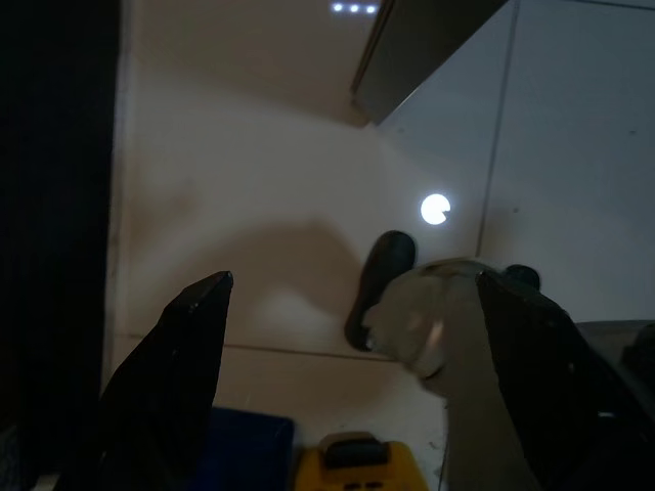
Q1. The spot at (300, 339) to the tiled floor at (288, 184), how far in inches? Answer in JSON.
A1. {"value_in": 9.8}

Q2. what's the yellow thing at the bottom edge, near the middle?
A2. Can't say for sure, it's a yellow object with a black handle-like part on top, partly cut off.

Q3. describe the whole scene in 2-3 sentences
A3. The camera looks down at a light tiled floor in low light, with black gripper fingers on the left and right. Someone in light trousers and dark shoes is standing at the lower right, and a yellow item with a black part sits at the bottom next to something dark blue. Bright light reflections show on the tiles, and the left edge is almost black.

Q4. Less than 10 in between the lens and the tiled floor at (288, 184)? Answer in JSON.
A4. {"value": false}

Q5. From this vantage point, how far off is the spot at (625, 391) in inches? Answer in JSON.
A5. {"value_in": 2.7}

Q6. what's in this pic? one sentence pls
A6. A dim view down at a pale tiled floor, with two dark gripper fingers in front and a person's leg and dark shoe between them.

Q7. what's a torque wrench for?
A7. It tightens a bolt or nut to a set torque.

